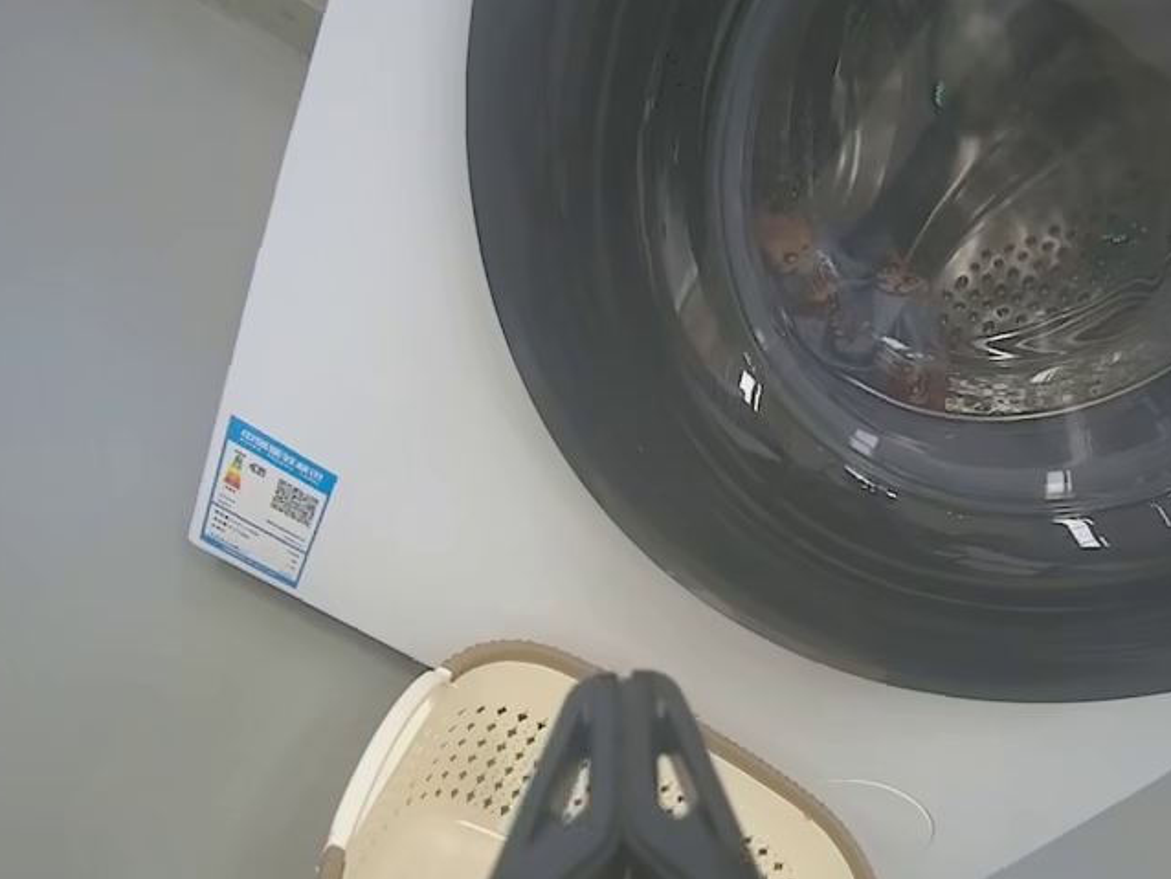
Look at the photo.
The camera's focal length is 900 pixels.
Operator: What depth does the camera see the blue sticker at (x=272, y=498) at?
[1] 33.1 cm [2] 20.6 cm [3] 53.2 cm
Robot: [3] 53.2 cm
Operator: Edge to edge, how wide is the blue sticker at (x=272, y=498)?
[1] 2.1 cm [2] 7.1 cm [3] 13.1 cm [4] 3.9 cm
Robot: [2] 7.1 cm
